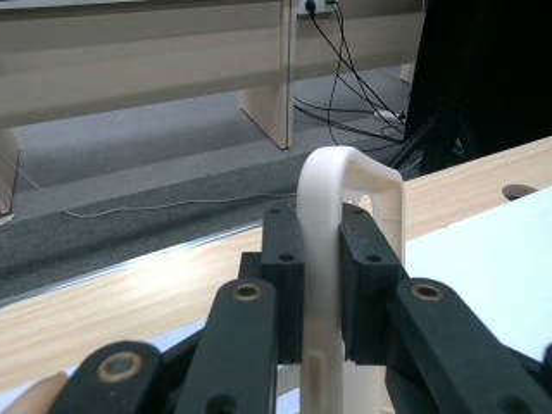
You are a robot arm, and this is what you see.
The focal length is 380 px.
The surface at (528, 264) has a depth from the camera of 0.32 m.
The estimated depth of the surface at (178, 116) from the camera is 2.14 m.
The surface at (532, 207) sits 0.38 m from the camera.
